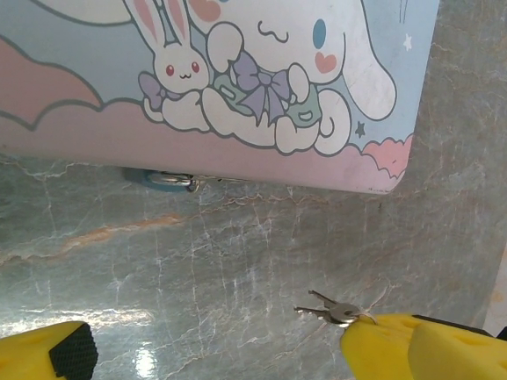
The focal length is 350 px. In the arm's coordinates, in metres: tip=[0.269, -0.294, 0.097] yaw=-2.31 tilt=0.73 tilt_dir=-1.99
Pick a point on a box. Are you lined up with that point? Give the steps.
Box: at (233, 88)
Spot straight below the gripper: (131, 255)
Gap right in the picture ≈ 0.004 m
Gap up in the picture ≈ 0.065 m
Picture right, in the arm's axes = (cos(yaw), sin(yaw)) = (cos(-2.31), sin(-2.31)) = (-0.674, -0.739)
Picture up, in the arm's axes = (-sin(yaw), cos(yaw)) = (0.739, -0.674)
Move = gap right × picture right + gap up × picture up = 0.004 × (-0.674, -0.739) + 0.065 × (0.739, -0.674) = (0.045, -0.047) m
Target = tip + move = (0.269, -0.294) + (0.045, -0.047) = (0.314, -0.341) m
Length of the move = √(0.045² + (-0.047)²) = 0.065 m
Lined up (within 0.02 m)? 0.065 ≥ 0.02, so no
